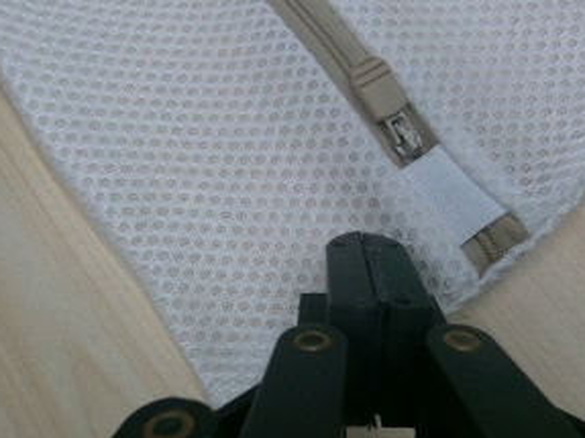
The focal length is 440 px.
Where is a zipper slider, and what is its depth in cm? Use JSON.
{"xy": [380, 92], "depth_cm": 12.0}
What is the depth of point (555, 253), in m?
0.112
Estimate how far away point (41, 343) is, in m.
0.115
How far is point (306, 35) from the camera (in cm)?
12.5
